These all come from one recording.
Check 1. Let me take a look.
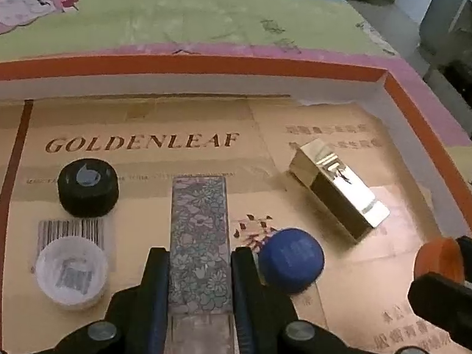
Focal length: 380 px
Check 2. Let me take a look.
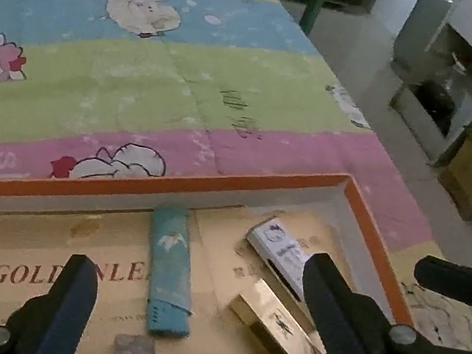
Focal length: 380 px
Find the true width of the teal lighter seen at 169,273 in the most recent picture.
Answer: I'd say 0.023 m.
